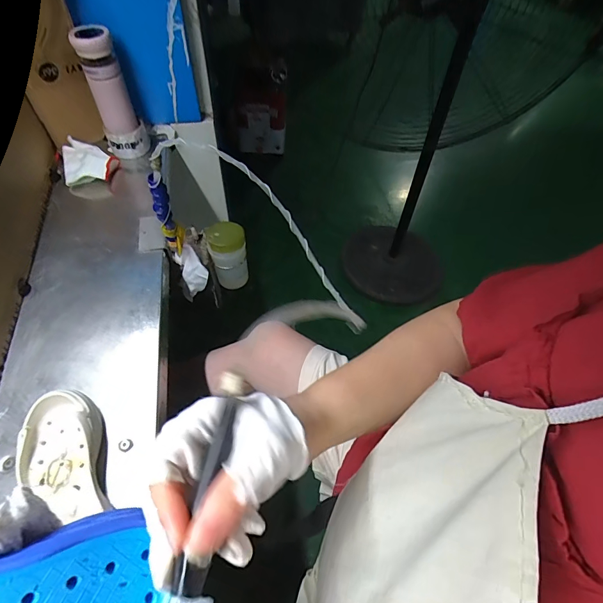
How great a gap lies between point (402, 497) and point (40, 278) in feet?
2.16

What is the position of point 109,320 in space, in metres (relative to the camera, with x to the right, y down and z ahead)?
(-0.297, 0.029, 0.580)

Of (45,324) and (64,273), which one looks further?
(64,273)

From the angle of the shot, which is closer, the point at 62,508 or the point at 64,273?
the point at 62,508

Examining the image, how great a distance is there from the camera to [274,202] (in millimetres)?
515

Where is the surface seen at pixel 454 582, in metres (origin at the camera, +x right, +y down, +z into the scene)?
(0.068, 0.126, 0.173)

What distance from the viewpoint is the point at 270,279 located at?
149.4cm

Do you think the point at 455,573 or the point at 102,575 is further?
the point at 102,575

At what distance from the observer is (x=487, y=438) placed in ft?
0.66

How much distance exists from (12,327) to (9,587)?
49.1 cm

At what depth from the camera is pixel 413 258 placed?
66.77 inches

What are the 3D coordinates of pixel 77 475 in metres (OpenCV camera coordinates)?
(-0.259, 0.200, 0.437)

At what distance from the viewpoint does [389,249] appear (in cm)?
170.5

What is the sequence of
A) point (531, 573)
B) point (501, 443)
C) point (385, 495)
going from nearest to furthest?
point (531, 573) → point (501, 443) → point (385, 495)

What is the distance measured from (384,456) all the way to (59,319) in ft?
1.77

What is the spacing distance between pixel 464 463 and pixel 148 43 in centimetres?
91.6

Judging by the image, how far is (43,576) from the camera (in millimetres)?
192

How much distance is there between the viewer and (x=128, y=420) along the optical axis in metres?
0.49

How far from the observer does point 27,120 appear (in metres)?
0.73

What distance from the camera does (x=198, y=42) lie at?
0.79 meters

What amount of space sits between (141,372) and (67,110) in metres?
0.62

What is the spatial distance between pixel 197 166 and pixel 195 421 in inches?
35.58

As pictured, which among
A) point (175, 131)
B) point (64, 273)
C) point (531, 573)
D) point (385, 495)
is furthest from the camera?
point (175, 131)
